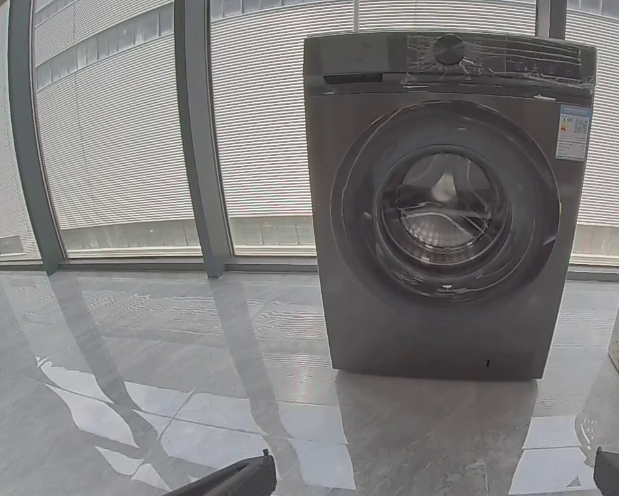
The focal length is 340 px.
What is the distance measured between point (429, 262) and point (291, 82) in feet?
3.603

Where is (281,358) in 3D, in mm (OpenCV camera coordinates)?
(-99, 336, 1055)

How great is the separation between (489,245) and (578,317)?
700 millimetres

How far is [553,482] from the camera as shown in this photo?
45.9 cm

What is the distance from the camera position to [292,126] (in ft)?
4.986

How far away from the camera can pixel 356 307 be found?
0.829m

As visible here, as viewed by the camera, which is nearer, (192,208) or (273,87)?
(273,87)

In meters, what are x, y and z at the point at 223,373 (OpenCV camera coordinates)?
(-0.274, 0.369, 1.024)

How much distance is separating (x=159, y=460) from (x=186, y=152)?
4.060ft

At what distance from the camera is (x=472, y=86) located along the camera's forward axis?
1.850 ft

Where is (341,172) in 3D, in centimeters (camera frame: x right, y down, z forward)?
(6.4, -15.9, 72.8)

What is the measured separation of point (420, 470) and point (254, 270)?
1311 mm

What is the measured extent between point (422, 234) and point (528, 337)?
14.74 inches

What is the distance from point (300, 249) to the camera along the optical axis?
1722 mm

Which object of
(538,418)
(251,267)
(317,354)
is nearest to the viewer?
(538,418)

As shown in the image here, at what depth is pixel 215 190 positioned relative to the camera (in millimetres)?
1709

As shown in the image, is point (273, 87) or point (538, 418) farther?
point (273, 87)

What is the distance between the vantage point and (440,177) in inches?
25.97

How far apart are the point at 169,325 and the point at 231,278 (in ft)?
1.425

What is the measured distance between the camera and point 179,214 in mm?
1864

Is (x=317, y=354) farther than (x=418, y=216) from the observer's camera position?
Yes

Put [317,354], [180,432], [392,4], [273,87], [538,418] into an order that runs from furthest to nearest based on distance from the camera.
[273,87], [392,4], [317,354], [180,432], [538,418]

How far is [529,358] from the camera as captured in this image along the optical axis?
707mm
